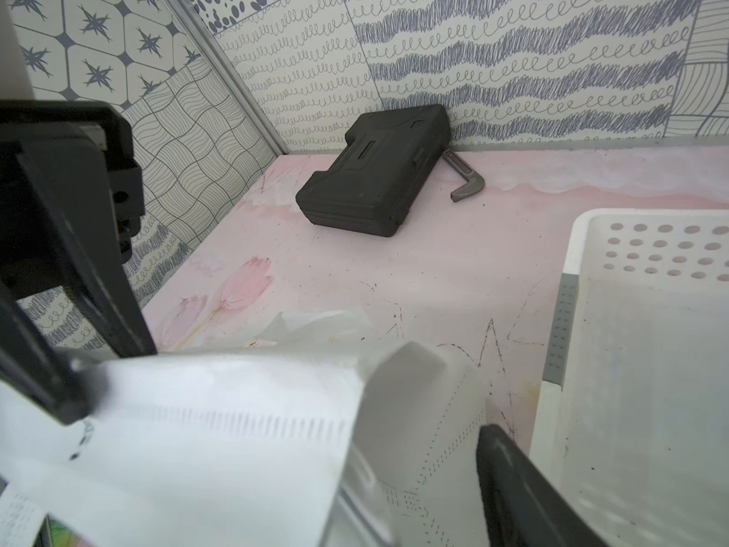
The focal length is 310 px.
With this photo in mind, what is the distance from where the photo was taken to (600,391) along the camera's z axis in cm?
23.9

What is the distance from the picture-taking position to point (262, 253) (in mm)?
585

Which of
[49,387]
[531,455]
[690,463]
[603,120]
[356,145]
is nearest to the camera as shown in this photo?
[49,387]

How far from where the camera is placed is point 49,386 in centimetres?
9.0

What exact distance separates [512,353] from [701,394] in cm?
13.0

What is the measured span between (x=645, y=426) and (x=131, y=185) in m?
0.36

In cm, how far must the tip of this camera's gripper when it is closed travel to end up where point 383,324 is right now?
27.7

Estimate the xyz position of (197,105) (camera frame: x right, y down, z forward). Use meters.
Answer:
(-0.376, -0.354, 0.709)

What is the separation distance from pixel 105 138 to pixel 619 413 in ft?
1.18

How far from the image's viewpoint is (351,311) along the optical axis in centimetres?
40.7

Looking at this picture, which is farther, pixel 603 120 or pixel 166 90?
pixel 166 90

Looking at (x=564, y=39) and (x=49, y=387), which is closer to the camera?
(x=49, y=387)

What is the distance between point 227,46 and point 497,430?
851mm

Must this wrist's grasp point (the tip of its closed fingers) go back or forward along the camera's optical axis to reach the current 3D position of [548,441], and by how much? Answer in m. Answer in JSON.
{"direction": "forward", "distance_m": 0.077}

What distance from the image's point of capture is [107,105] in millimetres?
142

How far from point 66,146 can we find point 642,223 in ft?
1.11

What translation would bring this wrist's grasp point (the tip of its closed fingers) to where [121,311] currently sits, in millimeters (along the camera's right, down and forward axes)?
(-86, -37, 10)

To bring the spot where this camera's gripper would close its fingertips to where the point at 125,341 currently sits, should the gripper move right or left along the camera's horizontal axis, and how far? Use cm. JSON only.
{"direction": "left", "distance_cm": 8.5}

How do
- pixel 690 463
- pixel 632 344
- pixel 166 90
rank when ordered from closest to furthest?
pixel 690 463, pixel 632 344, pixel 166 90

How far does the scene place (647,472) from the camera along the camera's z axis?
20.3 cm

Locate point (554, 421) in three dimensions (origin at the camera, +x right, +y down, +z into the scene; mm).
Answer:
(114, 82, 177)

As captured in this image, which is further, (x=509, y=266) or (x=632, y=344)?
(x=509, y=266)

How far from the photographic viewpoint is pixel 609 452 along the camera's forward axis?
218mm

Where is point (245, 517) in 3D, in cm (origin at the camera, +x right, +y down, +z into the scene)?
(-2.5, 4.9, 6.9)

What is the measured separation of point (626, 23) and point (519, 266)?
10.54 inches

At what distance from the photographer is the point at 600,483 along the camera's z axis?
211 millimetres

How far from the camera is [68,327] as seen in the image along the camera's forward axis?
619mm
